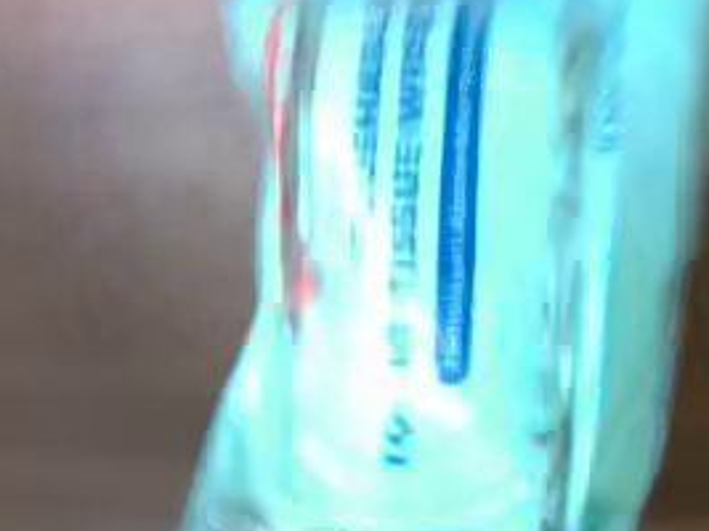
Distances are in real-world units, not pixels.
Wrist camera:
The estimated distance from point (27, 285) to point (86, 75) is 44 mm.
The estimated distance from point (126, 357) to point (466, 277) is 89 mm.
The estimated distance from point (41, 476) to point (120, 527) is 21 mm.
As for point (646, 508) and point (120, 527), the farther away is point (120, 527).
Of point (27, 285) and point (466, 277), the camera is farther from point (27, 285).
